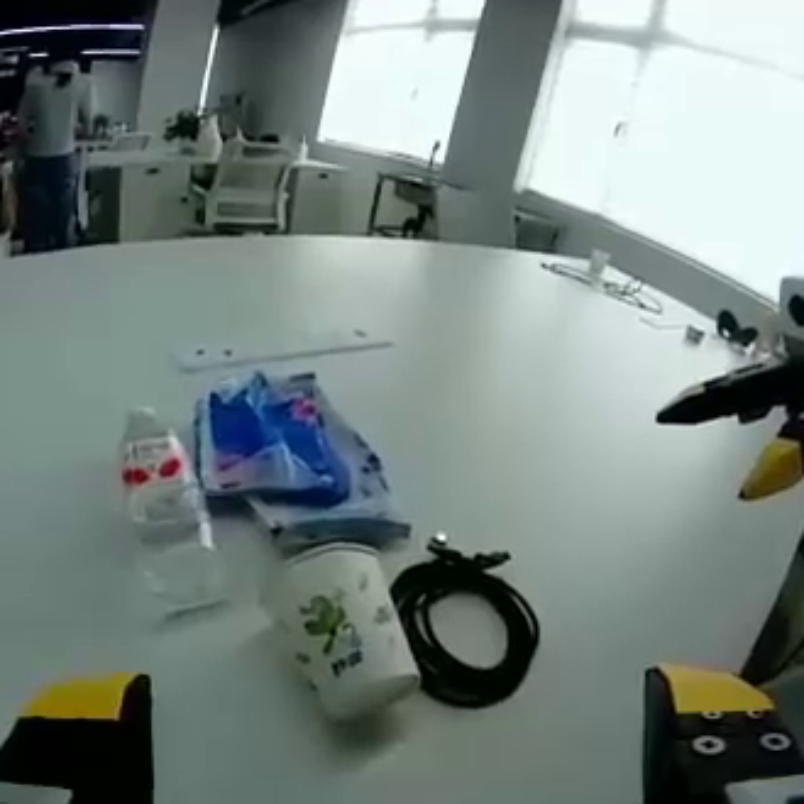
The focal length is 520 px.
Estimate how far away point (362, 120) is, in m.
3.658
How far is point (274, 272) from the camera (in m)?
0.883
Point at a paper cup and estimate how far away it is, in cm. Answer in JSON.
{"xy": [331, 604], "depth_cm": 25.7}
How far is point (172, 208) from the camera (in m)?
2.755
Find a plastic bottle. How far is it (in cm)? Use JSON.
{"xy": [169, 519], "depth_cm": 29.0}
